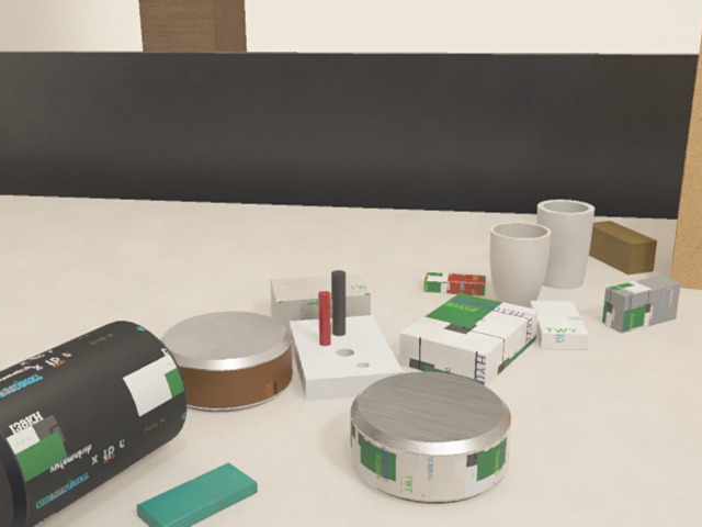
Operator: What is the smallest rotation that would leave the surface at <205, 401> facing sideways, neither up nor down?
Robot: 0°
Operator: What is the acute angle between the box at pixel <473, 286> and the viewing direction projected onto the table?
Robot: 79°
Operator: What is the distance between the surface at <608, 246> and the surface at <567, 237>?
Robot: 90mm
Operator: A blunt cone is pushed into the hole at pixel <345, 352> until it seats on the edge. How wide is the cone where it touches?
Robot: 12mm
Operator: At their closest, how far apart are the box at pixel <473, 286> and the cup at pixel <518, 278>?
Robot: 12mm
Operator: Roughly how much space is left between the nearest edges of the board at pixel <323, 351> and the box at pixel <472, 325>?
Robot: 7mm
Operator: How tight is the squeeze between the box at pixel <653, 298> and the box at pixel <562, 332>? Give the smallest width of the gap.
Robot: 20mm
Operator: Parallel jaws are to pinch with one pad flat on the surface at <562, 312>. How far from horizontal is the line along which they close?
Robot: 90°
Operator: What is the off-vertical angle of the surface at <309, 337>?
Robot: 90°
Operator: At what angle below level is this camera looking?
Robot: 19°
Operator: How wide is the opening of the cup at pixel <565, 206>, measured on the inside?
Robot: 37mm
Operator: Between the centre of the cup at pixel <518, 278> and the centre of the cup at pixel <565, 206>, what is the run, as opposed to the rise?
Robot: 74mm
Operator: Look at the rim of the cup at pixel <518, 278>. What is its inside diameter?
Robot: 41mm
